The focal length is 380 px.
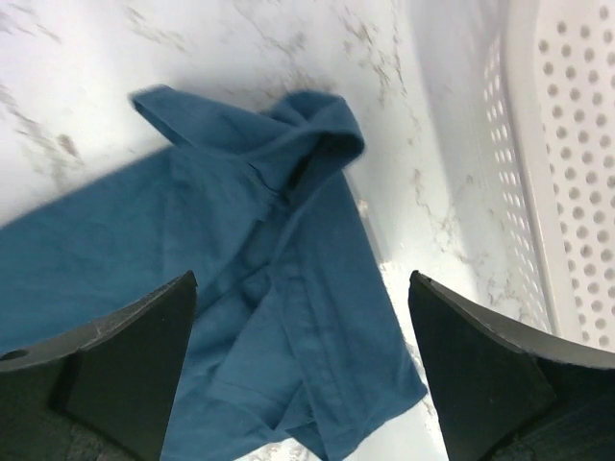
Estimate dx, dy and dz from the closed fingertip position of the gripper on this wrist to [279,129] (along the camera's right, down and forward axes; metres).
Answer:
(-0.011, -0.069, 0.029)

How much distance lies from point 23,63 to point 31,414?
0.808 feet

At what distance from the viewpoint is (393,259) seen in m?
0.234

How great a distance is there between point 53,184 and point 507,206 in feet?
0.933

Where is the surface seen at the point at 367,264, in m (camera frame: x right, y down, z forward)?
(0.036, 0.019, 0.218)

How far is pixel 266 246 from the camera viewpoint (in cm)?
22.4

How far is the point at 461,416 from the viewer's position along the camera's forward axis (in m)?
0.100

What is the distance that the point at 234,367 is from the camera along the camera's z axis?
0.748 feet

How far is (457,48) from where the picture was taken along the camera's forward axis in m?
0.209

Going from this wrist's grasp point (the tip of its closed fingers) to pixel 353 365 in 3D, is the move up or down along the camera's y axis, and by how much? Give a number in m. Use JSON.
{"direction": "down", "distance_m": 0.057}

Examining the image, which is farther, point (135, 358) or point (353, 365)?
point (353, 365)

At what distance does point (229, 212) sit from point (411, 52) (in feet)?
0.452

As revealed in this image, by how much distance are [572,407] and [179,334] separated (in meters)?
0.112

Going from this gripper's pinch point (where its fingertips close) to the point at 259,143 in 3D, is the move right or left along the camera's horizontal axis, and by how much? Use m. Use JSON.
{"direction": "left", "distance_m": 0.020}

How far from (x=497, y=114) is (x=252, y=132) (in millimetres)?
138

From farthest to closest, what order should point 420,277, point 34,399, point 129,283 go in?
point 129,283
point 420,277
point 34,399

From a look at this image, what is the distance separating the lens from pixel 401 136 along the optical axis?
0.723 feet

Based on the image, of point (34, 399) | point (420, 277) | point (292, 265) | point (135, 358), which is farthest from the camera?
point (292, 265)

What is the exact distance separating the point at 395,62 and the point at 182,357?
0.188 m

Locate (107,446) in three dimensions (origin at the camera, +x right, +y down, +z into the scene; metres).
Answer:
(-0.045, 0.048, 0.083)

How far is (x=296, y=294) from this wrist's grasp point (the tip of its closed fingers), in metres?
0.066

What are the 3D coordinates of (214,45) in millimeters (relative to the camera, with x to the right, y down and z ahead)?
(-53, -108, 217)

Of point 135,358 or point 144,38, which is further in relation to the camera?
point 144,38

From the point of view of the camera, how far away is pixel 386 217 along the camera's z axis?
0.754ft

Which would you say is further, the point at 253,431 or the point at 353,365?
the point at 253,431

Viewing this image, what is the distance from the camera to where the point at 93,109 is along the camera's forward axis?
228mm

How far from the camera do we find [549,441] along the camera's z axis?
6.6 centimetres
